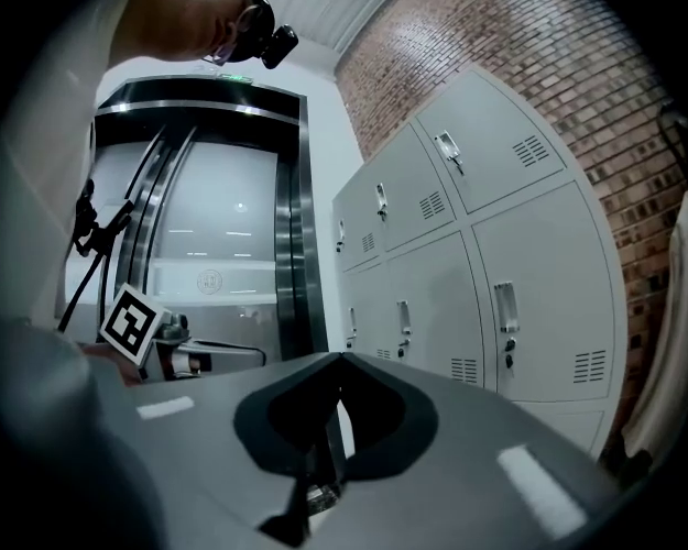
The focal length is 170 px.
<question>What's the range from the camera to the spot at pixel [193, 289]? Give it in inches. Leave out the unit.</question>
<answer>24.2</answer>
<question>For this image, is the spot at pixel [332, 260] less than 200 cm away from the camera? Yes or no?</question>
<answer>Yes.</answer>
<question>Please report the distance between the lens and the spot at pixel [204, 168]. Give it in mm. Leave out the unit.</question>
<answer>708</answer>
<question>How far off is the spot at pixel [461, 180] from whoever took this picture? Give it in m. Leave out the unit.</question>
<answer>0.289</answer>
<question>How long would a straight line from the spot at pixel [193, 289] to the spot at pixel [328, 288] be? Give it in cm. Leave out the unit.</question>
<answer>63.8</answer>
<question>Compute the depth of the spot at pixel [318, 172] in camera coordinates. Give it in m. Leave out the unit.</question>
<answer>0.849</answer>
